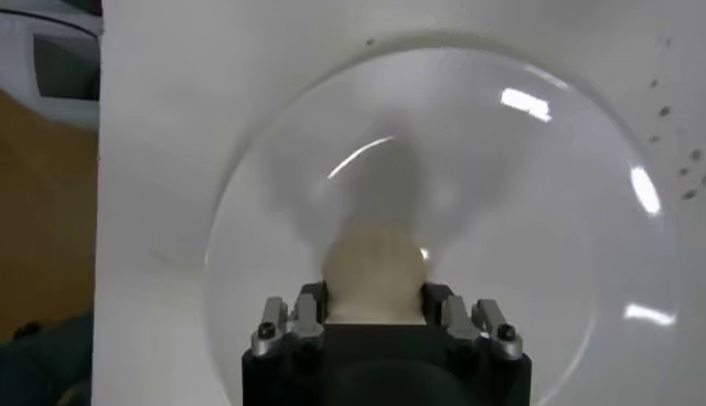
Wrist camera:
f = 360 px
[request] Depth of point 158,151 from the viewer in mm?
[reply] ~256mm
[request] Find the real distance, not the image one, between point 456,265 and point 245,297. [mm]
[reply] ~152mm
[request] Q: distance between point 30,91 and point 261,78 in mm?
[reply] ~780mm
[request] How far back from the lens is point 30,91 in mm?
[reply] ~732mm
